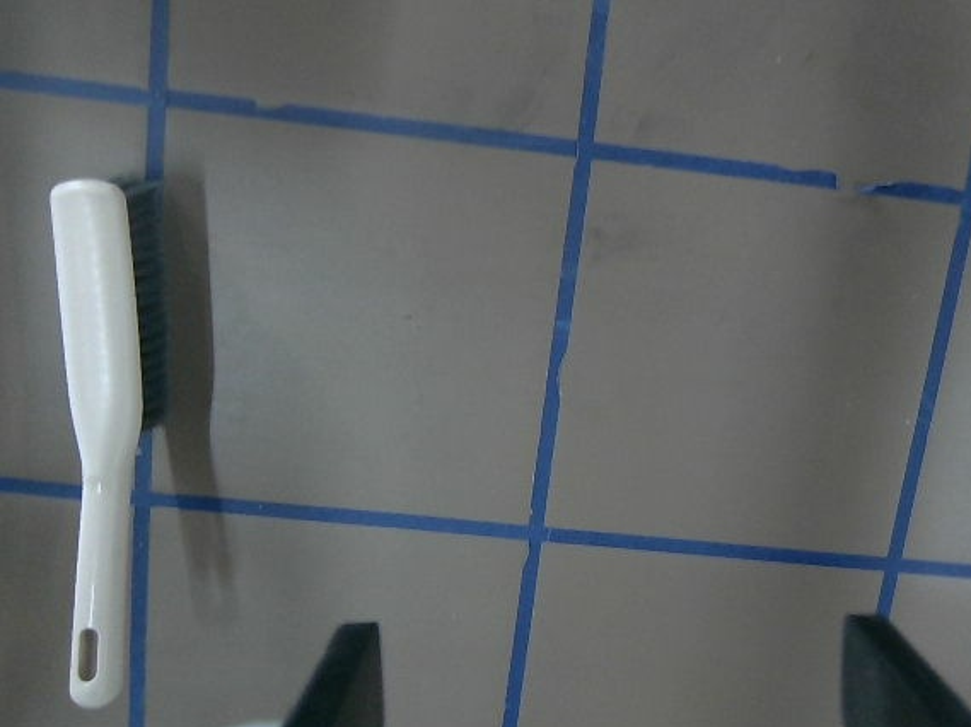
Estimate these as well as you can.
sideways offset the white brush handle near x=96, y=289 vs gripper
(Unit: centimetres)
24.9 left
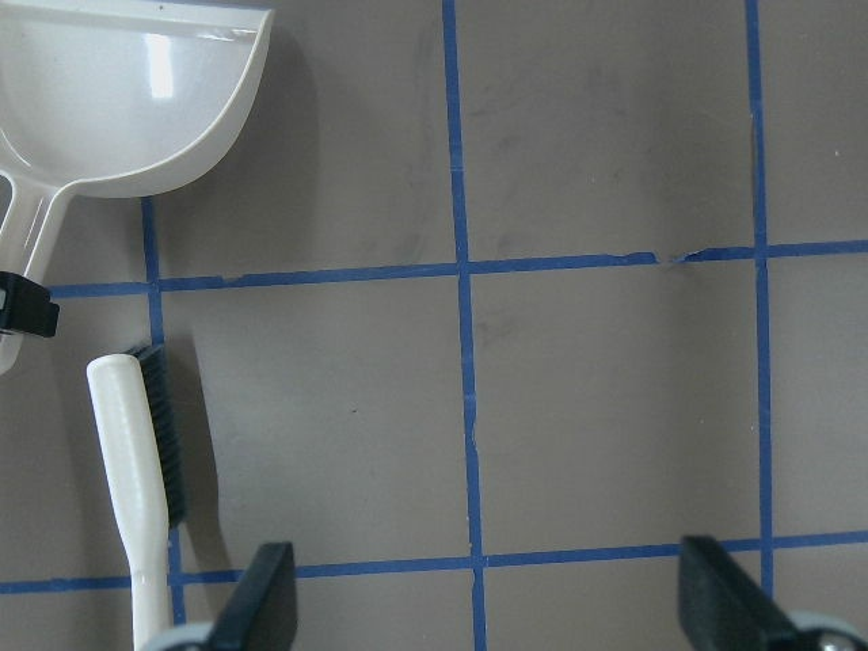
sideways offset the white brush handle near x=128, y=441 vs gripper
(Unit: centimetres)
23.3 left
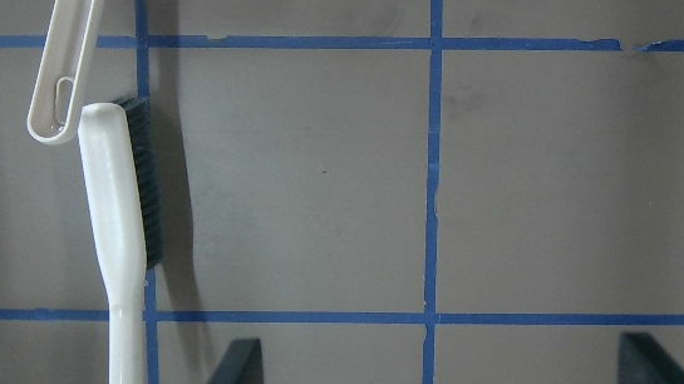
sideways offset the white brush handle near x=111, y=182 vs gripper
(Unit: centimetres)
22.8 left
